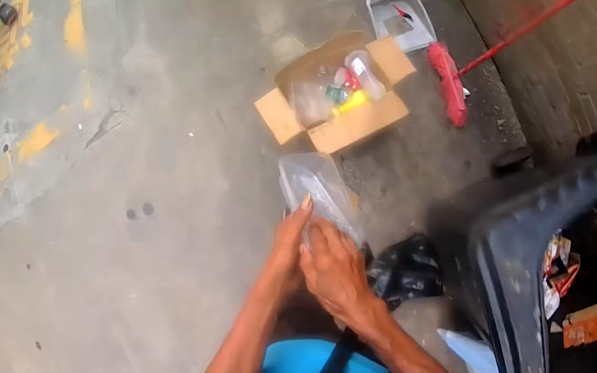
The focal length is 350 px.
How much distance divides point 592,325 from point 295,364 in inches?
34.59

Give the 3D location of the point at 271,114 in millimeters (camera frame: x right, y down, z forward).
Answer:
(-89, -235, 1101)

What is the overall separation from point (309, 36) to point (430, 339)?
1.349m

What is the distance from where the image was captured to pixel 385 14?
50.78 inches

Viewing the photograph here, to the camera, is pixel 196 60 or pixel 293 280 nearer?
pixel 293 280

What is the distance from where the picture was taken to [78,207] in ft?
4.522

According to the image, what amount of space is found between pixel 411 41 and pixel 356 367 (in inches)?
46.75

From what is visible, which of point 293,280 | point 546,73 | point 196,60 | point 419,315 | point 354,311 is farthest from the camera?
point 196,60

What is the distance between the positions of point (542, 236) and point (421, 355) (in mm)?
212

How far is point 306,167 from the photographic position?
58.7 centimetres

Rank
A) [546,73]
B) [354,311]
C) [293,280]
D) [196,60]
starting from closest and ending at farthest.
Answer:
[354,311]
[293,280]
[546,73]
[196,60]

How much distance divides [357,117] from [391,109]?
0.383 feet

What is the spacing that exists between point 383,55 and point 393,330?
0.939m

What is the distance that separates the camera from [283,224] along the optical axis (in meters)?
0.460

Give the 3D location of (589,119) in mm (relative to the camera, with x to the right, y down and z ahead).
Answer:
(926, -251, 798)

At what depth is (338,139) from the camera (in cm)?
110.0

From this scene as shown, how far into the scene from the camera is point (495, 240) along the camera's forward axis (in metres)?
0.357

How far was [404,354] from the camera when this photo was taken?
0.369 metres

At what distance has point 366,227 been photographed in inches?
50.17

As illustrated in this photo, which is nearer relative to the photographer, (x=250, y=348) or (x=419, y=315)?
(x=250, y=348)

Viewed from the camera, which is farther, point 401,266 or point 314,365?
point 401,266

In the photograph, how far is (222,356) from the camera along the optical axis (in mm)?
409

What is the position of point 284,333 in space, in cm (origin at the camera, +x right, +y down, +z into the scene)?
(-2.8, 26.7, 58.6)
